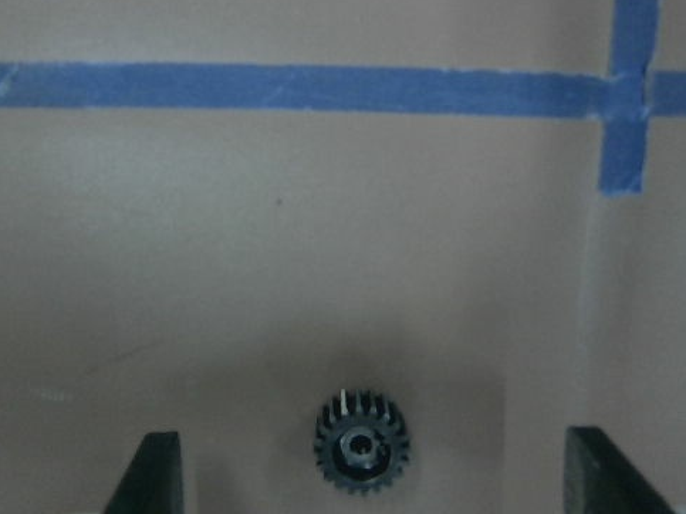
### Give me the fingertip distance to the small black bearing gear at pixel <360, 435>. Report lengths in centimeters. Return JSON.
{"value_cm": 1.2}

